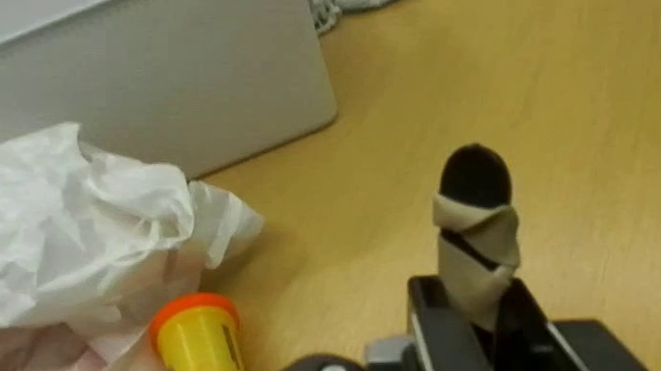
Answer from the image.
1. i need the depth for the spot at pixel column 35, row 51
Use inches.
18.7in
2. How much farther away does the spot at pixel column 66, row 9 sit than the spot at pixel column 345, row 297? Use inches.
11.8in
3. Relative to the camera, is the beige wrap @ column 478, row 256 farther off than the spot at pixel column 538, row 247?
nope
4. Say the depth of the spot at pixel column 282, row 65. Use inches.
20.8in
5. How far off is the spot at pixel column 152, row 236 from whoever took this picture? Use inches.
15.5in
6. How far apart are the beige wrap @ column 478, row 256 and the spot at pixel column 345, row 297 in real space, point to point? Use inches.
11.2in
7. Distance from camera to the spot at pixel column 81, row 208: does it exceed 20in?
nope
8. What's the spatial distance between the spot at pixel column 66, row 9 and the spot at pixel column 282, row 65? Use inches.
12.3in
